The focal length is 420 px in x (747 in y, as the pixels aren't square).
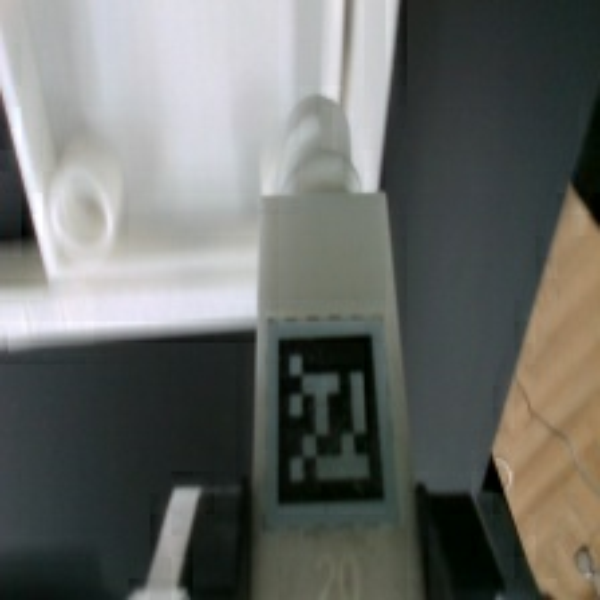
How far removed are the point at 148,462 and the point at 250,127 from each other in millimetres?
169

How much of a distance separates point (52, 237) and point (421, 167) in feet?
0.721

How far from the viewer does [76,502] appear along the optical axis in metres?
0.325

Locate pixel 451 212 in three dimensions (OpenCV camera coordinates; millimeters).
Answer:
(97, -31, 280)

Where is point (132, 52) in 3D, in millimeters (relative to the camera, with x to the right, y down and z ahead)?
(-92, -73, 227)

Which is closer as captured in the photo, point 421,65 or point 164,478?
point 421,65

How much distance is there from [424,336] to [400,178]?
0.078 meters

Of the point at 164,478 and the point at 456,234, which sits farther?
the point at 164,478

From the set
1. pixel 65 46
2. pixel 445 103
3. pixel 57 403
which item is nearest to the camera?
pixel 65 46

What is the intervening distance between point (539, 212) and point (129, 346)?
0.281 m

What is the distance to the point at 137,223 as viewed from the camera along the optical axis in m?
0.258

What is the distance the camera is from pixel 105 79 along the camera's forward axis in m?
0.230

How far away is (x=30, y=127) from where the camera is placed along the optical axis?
0.733 feet

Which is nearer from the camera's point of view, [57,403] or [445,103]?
[445,103]

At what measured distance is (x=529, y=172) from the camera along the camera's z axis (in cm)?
27.7

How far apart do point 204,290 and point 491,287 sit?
0.201 m

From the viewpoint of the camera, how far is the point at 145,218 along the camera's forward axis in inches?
10.14

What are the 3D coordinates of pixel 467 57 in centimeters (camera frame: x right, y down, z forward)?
(9.5, -7.8, 24.7)

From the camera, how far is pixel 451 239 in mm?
287

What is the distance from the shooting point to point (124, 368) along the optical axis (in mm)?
290

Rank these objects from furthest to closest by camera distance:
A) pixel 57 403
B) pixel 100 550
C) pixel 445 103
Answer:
pixel 100 550 → pixel 57 403 → pixel 445 103

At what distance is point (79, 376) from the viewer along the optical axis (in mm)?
289
